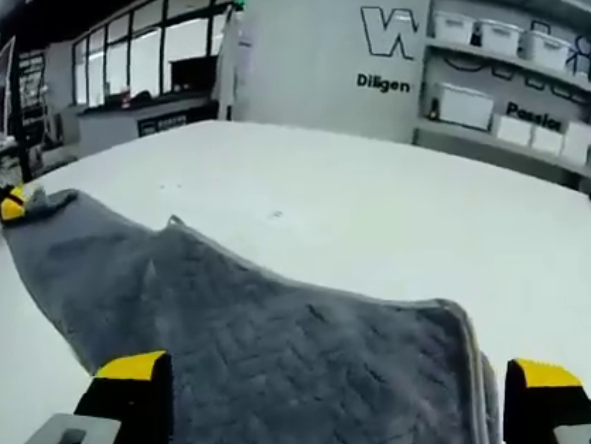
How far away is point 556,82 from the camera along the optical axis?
4.990 ft

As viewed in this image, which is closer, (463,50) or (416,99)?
(463,50)

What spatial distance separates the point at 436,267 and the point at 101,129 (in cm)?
289.3

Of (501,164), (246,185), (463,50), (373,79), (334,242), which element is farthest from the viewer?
(373,79)

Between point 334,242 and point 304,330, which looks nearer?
point 304,330

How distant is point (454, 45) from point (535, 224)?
1640 mm

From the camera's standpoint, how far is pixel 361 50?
2226 mm

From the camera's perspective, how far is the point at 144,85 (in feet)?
13.443

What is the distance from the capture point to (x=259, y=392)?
0.169 m

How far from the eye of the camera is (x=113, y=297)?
0.239 meters

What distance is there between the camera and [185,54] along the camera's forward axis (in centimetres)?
355.5

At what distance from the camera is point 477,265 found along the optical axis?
0.297 m

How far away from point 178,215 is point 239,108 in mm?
2666

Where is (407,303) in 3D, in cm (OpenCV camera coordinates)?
(9.7, 7.1, 24.1)

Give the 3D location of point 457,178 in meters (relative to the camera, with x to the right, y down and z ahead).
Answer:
(0.346, -0.095, 0.573)

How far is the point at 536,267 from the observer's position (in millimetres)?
286

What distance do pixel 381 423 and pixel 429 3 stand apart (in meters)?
2.643

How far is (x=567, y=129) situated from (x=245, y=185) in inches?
87.55

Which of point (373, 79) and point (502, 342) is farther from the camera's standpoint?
point (373, 79)

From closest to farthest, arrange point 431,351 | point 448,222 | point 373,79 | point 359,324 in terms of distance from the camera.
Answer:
point 431,351, point 359,324, point 448,222, point 373,79

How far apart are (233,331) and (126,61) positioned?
18.685 feet

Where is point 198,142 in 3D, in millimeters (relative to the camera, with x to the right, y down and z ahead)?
(-277, -223, 795)

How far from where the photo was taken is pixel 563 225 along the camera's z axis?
0.393 metres
